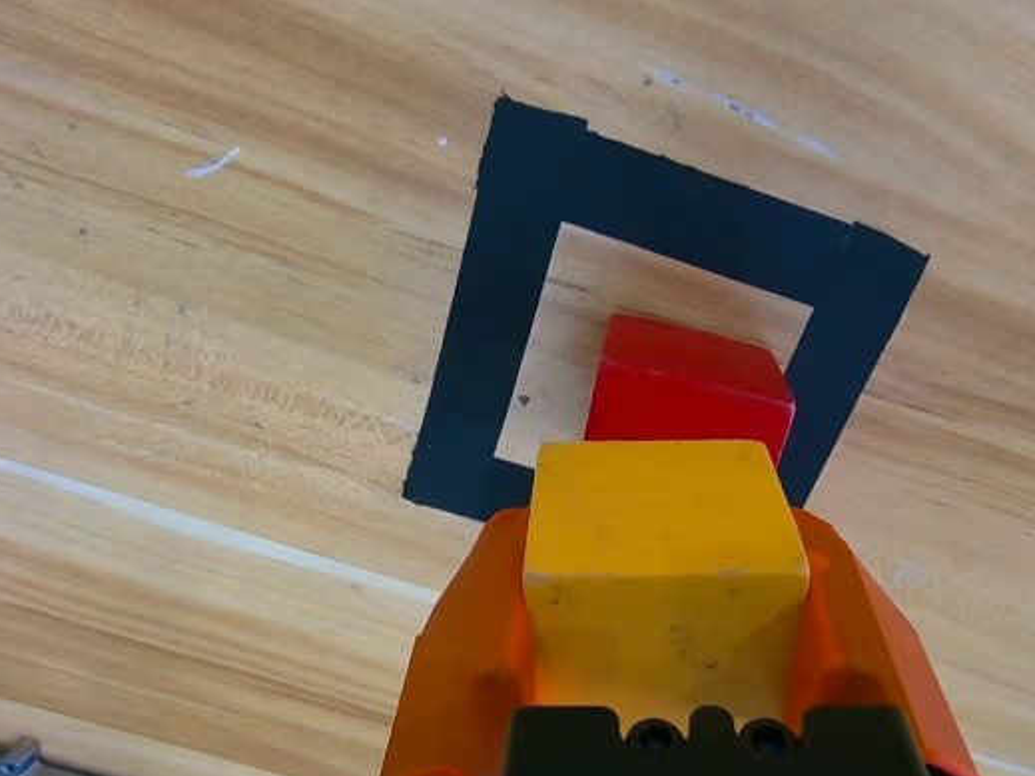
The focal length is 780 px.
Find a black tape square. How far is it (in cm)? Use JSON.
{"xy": [687, 198], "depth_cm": 17.5}
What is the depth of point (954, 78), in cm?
16.2
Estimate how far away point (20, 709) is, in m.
0.254
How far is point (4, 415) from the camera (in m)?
0.206
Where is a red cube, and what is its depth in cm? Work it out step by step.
Pixel: (687, 388)
Opposite edges: (597, 376), (795, 404)
Apparent size = sqrt((795 - 597)**2 + (404 - 376)**2) = 200 px
Real size ~ 3.9 cm
Distance = focal length * real size / apparent size = 780 * 3.9 / 200 = 15.2 cm
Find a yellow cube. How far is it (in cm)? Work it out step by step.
Pixel: (663, 559)
Opposite edges: (523, 587), (810, 581)
Apparent size = sqrt((810 - 523)**2 + (587 - 581)**2) = 287 px
Real size ~ 4.2 cm
Distance = focal length * real size / apparent size = 780 * 4.2 / 287 = 11.4 cm
